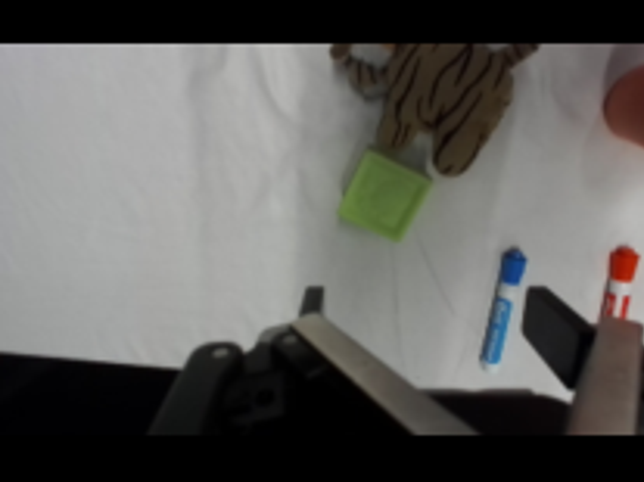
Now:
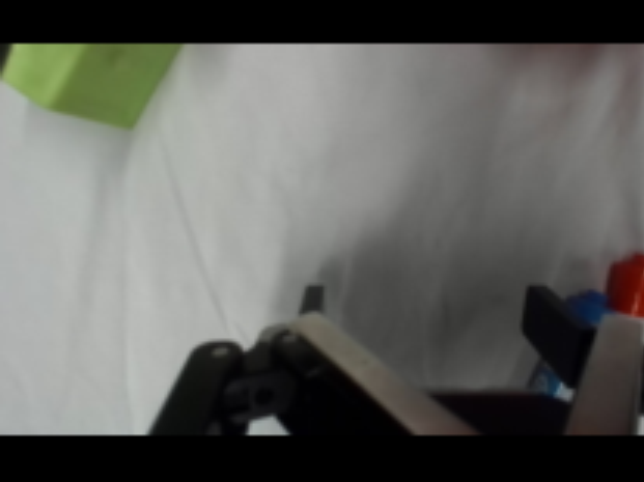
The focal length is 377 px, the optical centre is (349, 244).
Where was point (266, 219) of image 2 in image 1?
[469, 259]
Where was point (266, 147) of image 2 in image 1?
[468, 223]
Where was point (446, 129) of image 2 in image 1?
[569, 199]
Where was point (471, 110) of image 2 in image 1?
[583, 188]
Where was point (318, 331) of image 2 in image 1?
on the gripper
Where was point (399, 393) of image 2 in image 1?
on the gripper
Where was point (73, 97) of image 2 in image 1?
[400, 233]
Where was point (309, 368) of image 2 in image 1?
on the gripper
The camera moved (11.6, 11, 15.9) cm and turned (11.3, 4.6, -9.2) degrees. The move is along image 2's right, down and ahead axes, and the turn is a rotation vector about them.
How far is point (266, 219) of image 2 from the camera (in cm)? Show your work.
In image 1: (469, 259)
Lens distortion: small
With the camera's turn undone = (469, 259) rotated by (-11.3, -4.6, 9.2) degrees = (430, 351)
Parallax in x = 430 - 266 = 164 px
Pixels from centre = 430 - 349 = 81 px
Depth = (focal length · move right - pixels from centre · move ahead) / parallax = (377 · 11.6 - 81 · 15.9) / 164 = (4373.2 - 1287.9) / 164 = 3085.3 / 164 = 18.8 cm
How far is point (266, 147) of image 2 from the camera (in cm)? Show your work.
In image 1: (468, 223)
Lens distortion: small
With the camera's turn undone = (468, 223) rotated by (-11.3, -4.6, 9.2) degrees = (433, 314)
Parallax in x = 433 - 266 = 167 px
Pixels from centre = 433 - 349 = 84 px
Depth = (focal length · move right - pixels from centre · move ahead) / parallax = (377 · 11.6 - 84 · 15.9) / 167 = (4373.2 - 1335.6) / 167 = 3037.6 / 167 = 18.2 cm
